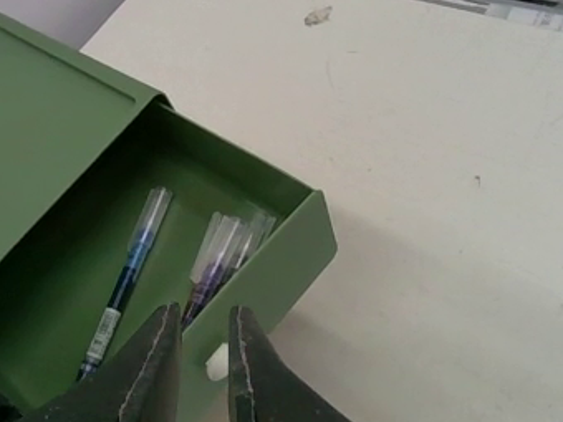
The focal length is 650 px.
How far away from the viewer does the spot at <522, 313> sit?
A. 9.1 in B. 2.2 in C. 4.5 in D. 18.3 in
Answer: D. 18.3 in
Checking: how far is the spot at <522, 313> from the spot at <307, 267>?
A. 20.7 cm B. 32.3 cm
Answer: A. 20.7 cm
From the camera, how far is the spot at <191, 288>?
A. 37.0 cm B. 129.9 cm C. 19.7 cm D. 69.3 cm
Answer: A. 37.0 cm
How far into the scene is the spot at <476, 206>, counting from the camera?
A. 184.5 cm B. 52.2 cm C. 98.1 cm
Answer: B. 52.2 cm
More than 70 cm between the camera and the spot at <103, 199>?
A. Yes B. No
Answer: B. No
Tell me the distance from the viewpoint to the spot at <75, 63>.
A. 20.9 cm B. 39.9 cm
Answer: B. 39.9 cm
